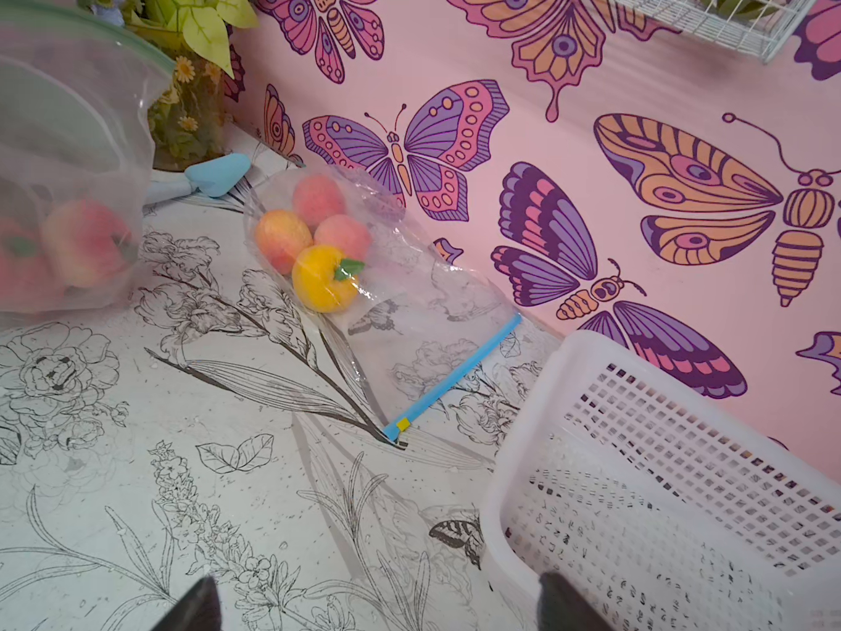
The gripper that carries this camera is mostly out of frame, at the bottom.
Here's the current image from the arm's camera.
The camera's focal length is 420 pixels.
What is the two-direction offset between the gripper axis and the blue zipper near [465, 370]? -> right: 0.096 m, down: 0.132 m
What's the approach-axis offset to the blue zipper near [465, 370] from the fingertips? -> about 0.365 m
